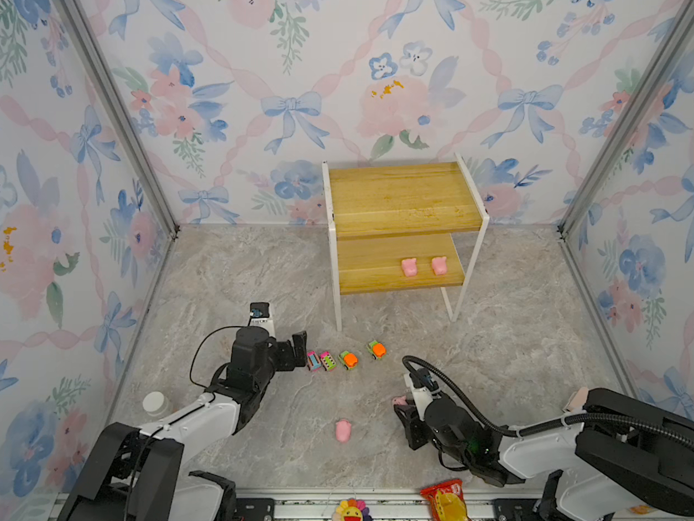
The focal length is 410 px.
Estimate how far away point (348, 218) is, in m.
0.782
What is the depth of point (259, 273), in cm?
112.1
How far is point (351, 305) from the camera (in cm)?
105.8
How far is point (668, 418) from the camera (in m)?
0.474
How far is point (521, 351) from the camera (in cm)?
97.3
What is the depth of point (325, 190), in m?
0.796
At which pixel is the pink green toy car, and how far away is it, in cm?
(329, 363), 92.4 cm
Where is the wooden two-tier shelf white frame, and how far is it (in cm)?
(392, 225), 77.3 cm
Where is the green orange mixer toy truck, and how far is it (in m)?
(348, 359), 0.931 m
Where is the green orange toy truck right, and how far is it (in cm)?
(377, 350), 94.6 cm
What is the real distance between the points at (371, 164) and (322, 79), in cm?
25.1
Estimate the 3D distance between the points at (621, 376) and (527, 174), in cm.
55.3
